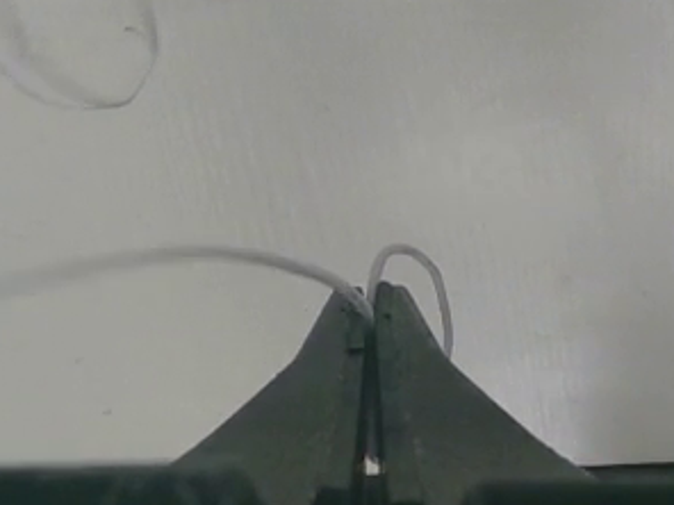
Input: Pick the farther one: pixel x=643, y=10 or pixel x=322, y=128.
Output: Pixel x=322, y=128
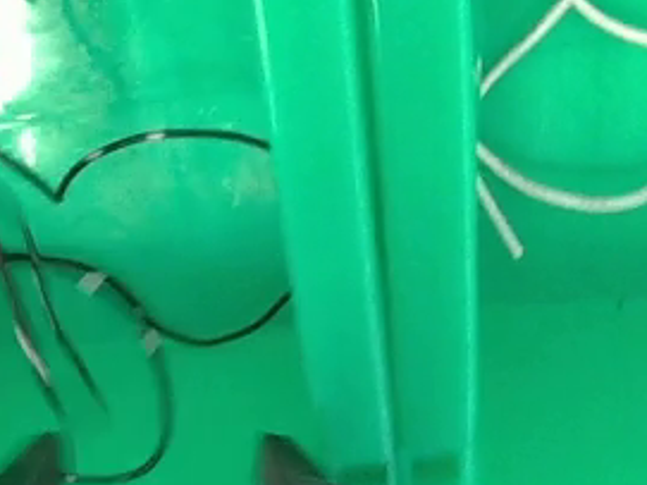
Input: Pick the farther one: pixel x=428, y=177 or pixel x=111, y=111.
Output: Pixel x=111, y=111
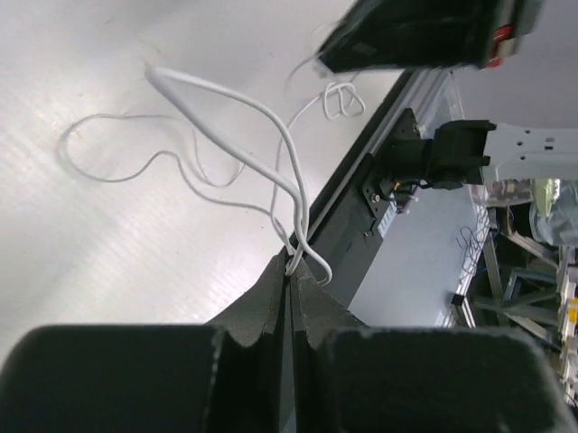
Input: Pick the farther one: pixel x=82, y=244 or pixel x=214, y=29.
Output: Pixel x=214, y=29
